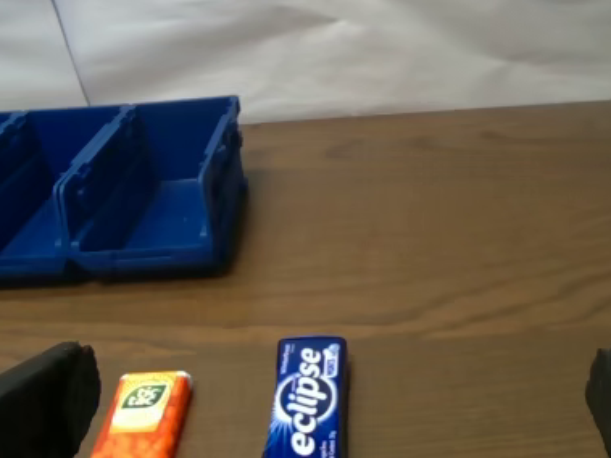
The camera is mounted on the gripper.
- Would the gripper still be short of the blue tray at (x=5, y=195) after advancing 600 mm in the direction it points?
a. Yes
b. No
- b
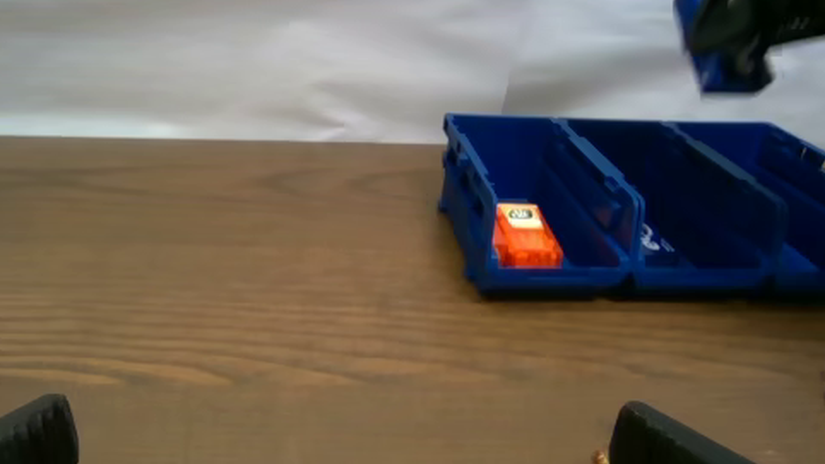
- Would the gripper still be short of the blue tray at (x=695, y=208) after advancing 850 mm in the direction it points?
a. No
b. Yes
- a
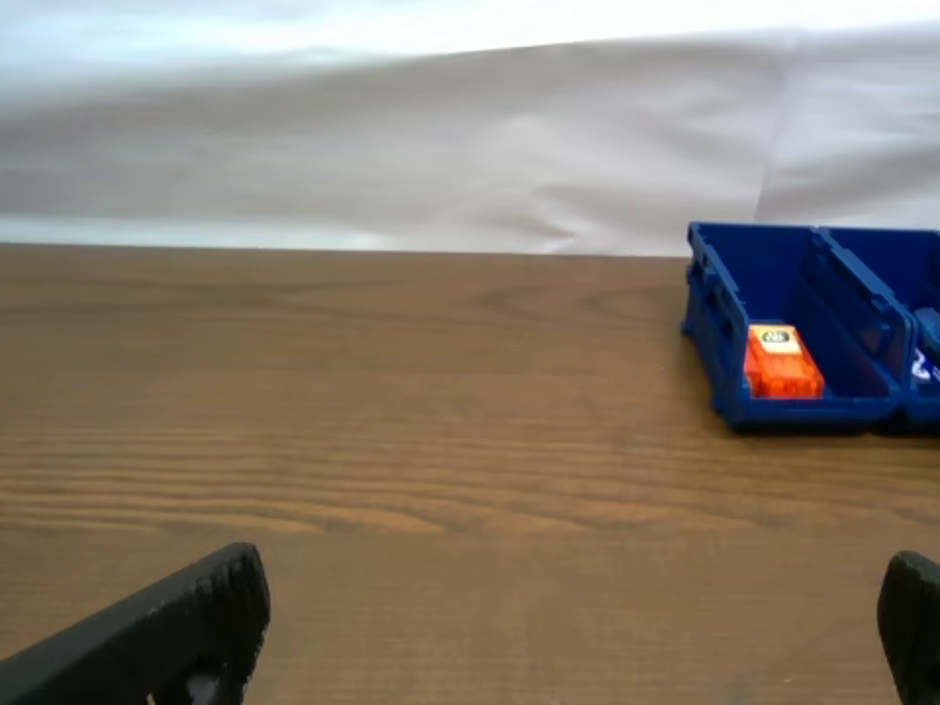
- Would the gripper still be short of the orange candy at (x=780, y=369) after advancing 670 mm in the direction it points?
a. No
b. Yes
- a
